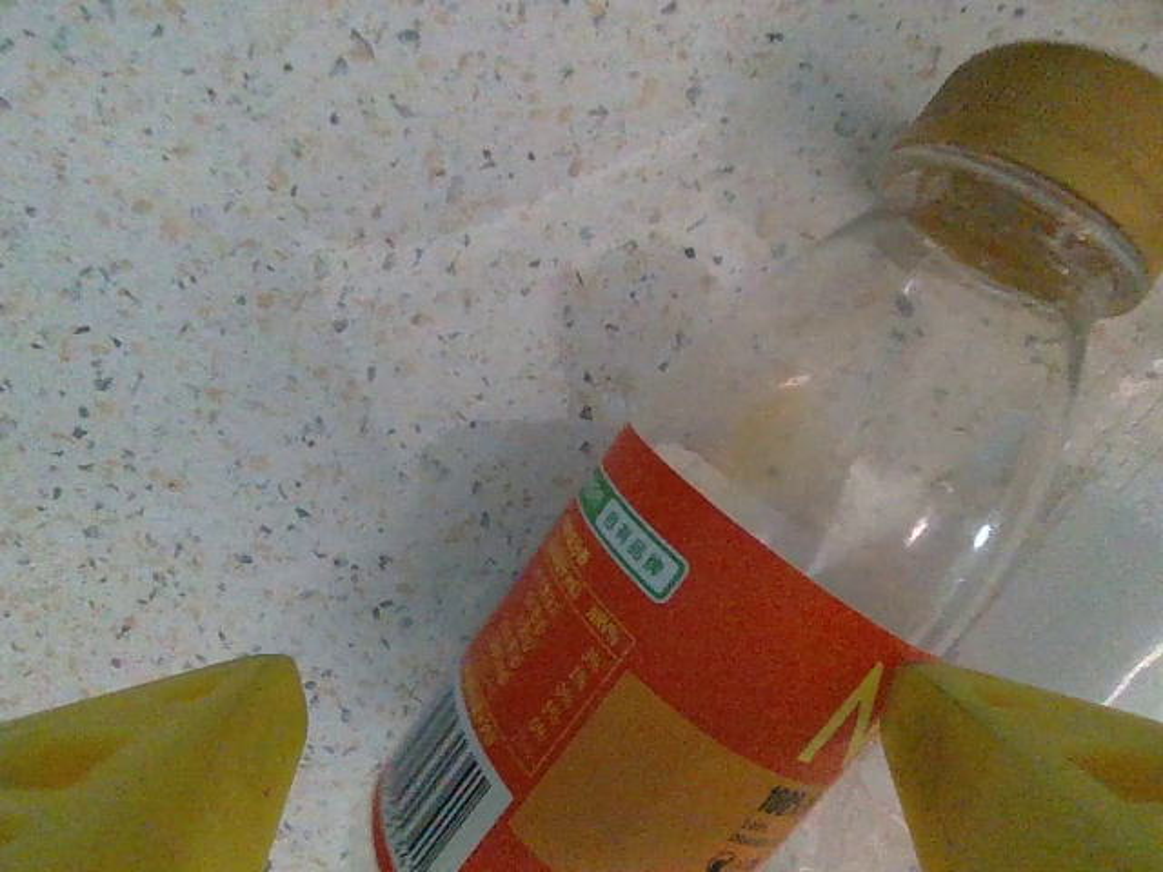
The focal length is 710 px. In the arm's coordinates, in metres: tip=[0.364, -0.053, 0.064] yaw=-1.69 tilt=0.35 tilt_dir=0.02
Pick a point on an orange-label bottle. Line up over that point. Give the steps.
Orange-label bottle: at (667, 691)
Where the gripper would land: (590, 694)
Offset right in the image ≈ 0.010 m
Offset up in the image ≈ 0.001 m
Image right, in the arm's axes = (cos(yaw), sin(yaw)) = (cos(-1.69), sin(-1.69)) = (-0.119, -0.993)
Image up, in the arm's axes = (-sin(yaw), cos(yaw)) = (0.993, -0.119)
Move = offset right · image right + offset up · image up = 0.010 · (-0.119, -0.993) + 0.001 · (0.993, -0.119) = (0.000, -0.010) m
New position = tip + move = (0.364, -0.053) + (0.000, -0.010) = (0.364, -0.063) m
Length of the move = √(0.000² + (-0.010)²) = 0.010 m
Already lined up (within 0.02 m)? 0.010 < 0.02, so yes
